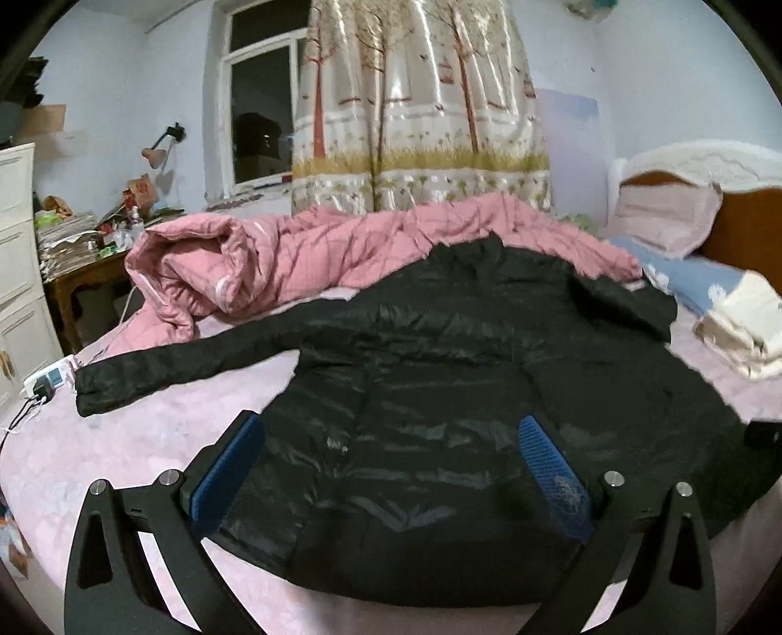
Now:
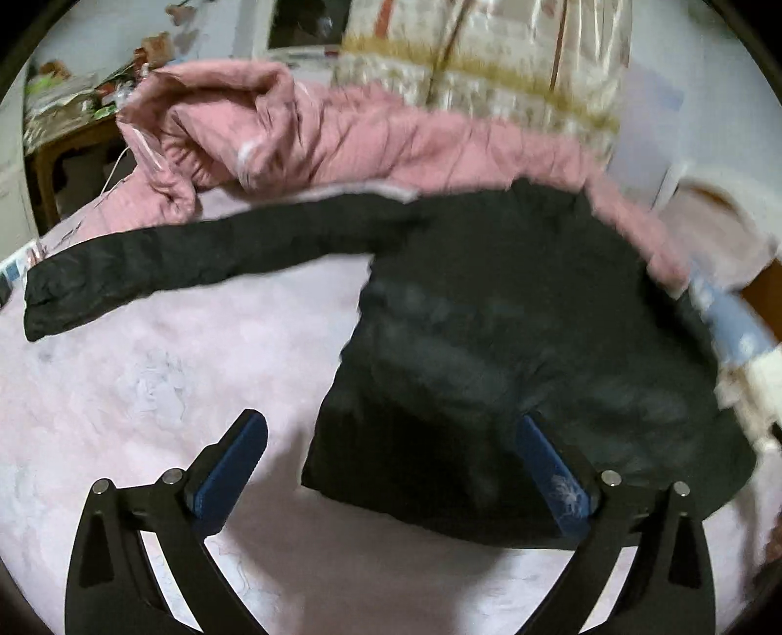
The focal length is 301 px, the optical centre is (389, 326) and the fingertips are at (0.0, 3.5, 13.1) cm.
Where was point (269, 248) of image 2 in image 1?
[239, 350]
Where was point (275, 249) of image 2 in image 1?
[243, 349]
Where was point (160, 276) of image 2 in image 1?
[172, 374]
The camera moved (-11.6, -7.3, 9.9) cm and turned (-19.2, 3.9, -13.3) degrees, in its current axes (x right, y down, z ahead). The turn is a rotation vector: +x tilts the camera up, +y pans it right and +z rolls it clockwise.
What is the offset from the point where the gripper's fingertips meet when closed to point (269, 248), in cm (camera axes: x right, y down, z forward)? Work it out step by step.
Same point in image 1: (239, 350)
Lens distortion: too large to triangulate
Depth ≈ 26.7 cm
Right of the camera ≈ -11.6 cm
Down from the camera ≈ -7.5 cm
From the fingertips = (right, down, depth) - fingertips = (-11.6, -7.5, 26.7) - (0.0, 3.5, 13.1) = (-11.6, -11.0, 13.6) cm
Between the fingers? no
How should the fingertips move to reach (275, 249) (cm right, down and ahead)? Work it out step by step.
Same point in image 1: (243, 349)
Lens distortion: too large to triangulate
Depth ≈ 27.0 cm
Right of the camera ≈ -11.0 cm
Down from the camera ≈ -7.4 cm
From the fingertips = (right, down, depth) - fingertips = (-11.0, -7.4, 27.0) - (0.0, 3.5, 13.1) = (-11.0, -10.9, 13.9) cm
Between the fingers? no
